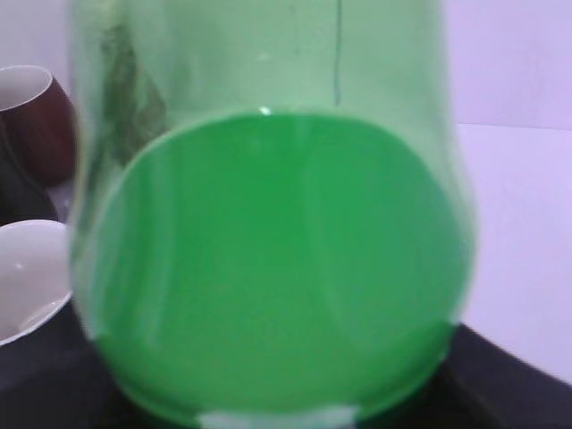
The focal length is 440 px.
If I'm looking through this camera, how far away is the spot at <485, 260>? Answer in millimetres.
297

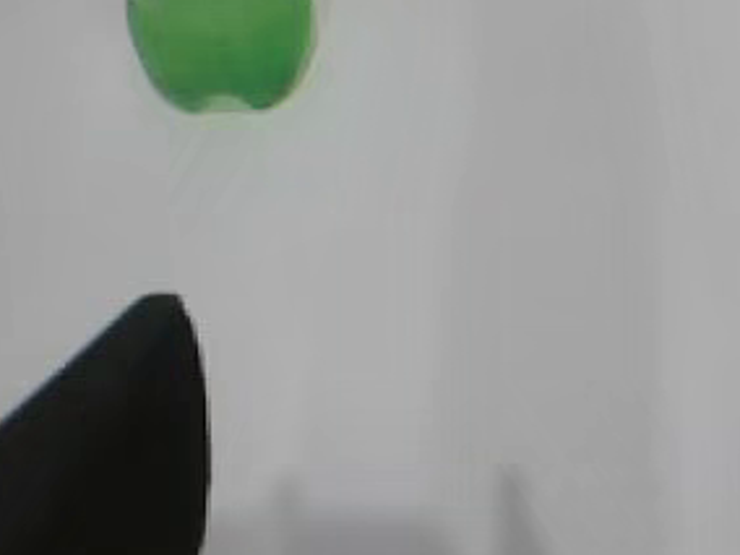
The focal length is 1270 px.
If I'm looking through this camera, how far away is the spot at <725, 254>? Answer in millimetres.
386

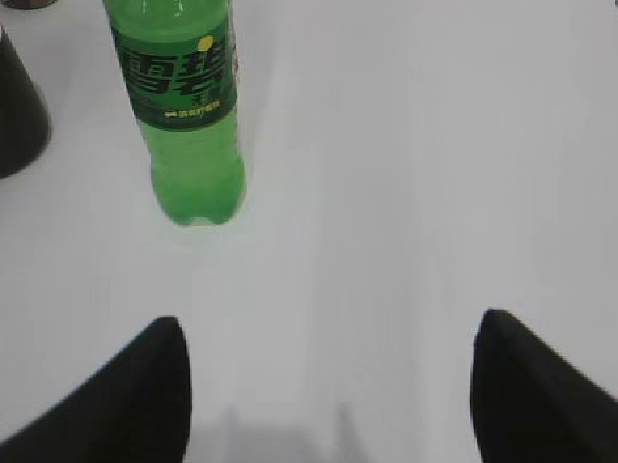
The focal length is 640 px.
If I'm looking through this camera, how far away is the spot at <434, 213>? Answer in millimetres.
428

